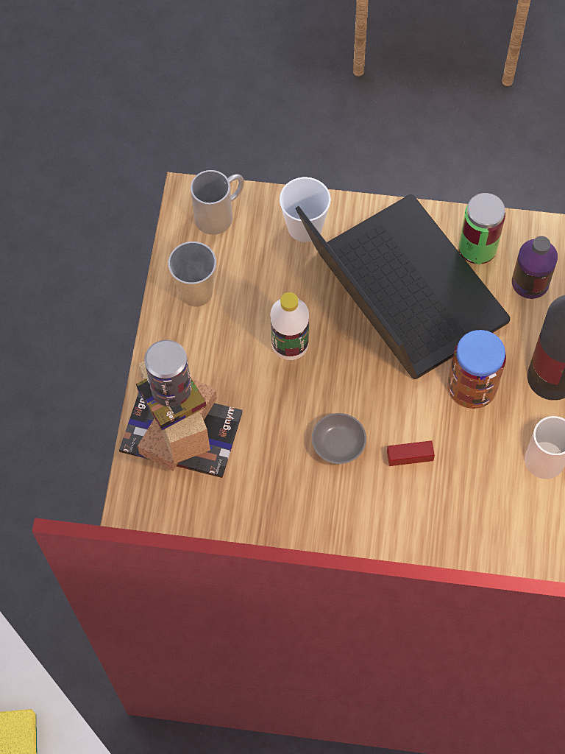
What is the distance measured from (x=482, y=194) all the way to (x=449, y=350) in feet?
0.912

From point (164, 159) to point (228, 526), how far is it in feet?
4.817

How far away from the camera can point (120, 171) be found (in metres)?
3.744

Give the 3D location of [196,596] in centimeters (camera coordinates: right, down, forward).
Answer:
(-13.0, 32.9, 226.3)

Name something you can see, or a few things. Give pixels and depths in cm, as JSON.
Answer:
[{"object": "block", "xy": [410, 453], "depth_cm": 255.8}, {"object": "can", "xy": [168, 372], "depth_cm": 233.5}]

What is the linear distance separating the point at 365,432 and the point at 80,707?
1041 mm

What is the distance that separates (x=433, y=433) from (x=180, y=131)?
148.0cm

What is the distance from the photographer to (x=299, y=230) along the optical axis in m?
2.710

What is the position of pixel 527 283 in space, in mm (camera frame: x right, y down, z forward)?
(433, -165, 2657)

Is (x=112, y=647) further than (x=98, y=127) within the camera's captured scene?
No

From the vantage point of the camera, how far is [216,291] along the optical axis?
2.720 m

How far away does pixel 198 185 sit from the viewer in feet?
8.920

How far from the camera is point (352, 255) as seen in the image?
8.962 ft

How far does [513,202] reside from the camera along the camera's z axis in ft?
12.119

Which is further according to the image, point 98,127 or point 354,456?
point 98,127

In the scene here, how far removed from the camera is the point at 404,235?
2749 mm

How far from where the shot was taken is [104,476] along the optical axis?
3.415 meters
